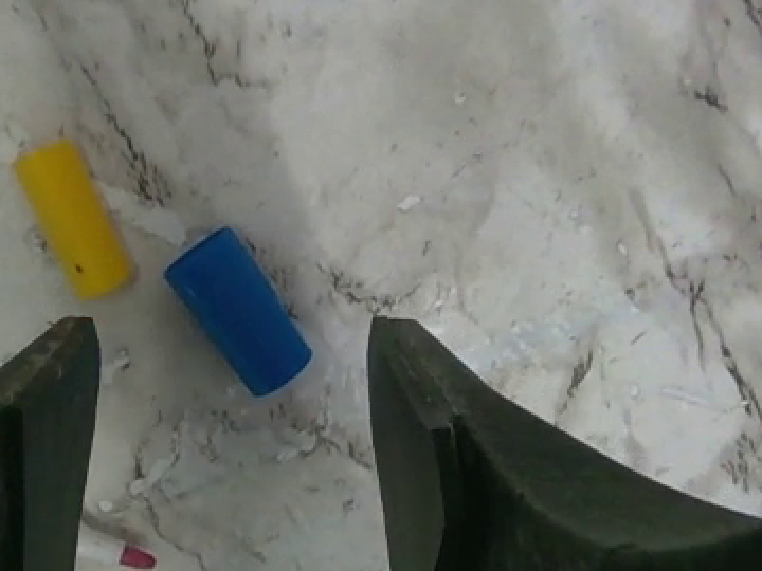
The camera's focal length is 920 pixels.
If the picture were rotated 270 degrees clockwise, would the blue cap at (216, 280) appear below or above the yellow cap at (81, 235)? Above.
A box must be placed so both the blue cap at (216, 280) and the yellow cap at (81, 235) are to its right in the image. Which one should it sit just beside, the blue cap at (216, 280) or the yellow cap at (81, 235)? The yellow cap.
